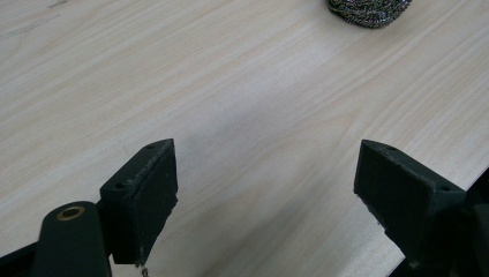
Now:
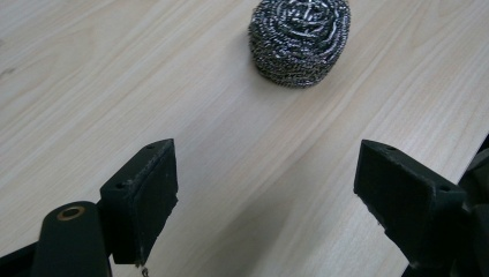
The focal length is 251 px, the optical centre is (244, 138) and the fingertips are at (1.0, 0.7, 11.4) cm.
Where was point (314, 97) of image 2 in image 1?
[381, 37]
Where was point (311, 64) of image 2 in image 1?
out of view
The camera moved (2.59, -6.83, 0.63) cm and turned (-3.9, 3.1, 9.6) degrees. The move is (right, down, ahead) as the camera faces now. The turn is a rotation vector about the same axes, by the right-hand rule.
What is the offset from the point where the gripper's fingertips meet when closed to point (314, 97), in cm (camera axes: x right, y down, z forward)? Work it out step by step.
In image 1: (381, 37)
Lens distortion: small
Without the rotation = (381, 37) rotated by (3.9, -3.1, -9.6) degrees = (348, -1)
Shift in y = -1 − 97 = -98 px
Pixels from centre = -1 − 138 = -139 px
Depth = (focal length × move down − pixels from centre × move ahead) / shift = (251 × (-6.83) − (-139) × 0.63) / (-98) = (-1714.33 − (-87.57)) / (-98) = -1626.76 / (-98) = 16.6 cm
Right of the camera = (x − centre x) × depth / focal length = (314 − 244) × 16.6 / 251 = 4.6 cm
Down from the camera = (y − centre y) × depth / focal length = (97 − 138) × 16.6 / 251 = -2.7 cm
From the fingertips = (right, down, depth) − fingertips = (4.6, -2.7, 16.6) − (1.0, 0.7, 11.4) = (3.6, -3.4, 5.2) cm
If I closed now, would that point be between the fingertips? no
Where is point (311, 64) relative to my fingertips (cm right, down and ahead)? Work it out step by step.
In image 1: out of view, so can't triangulate
Depth ≈ 13.9 cm
Right of the camera = (x − centre x) × depth / focal length = (311 − 244) × 13.9 / 251 = 3.7 cm
Down from the camera = (y − centre y) × depth / focal length = (64 − 138) × 13.9 / 251 = -4.1 cm
From the fingertips = (right, down, depth) − fingertips = (3.7, -4.1, 13.9) − (1.0, 0.7, 11.4) = (2.7, -4.8, 2.5) cm
If I closed now, would that point be between the fingertips? no
